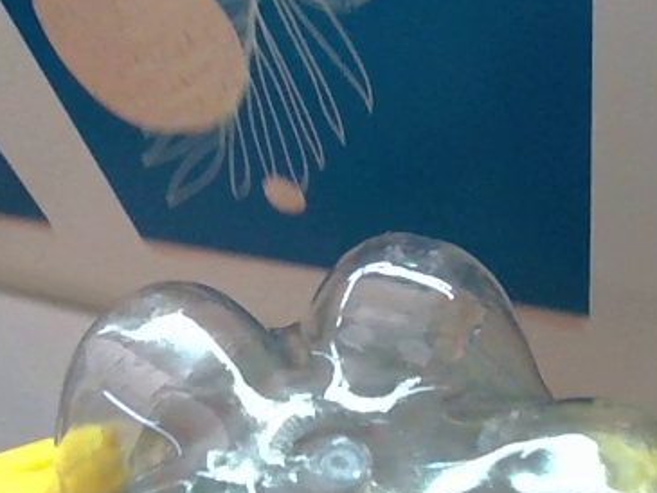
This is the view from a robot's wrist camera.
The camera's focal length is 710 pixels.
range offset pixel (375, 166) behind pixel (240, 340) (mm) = 398
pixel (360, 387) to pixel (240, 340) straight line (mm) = 15
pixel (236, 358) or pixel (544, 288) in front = pixel (236, 358)
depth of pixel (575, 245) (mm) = 461
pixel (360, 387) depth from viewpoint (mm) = 81
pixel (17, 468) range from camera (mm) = 81
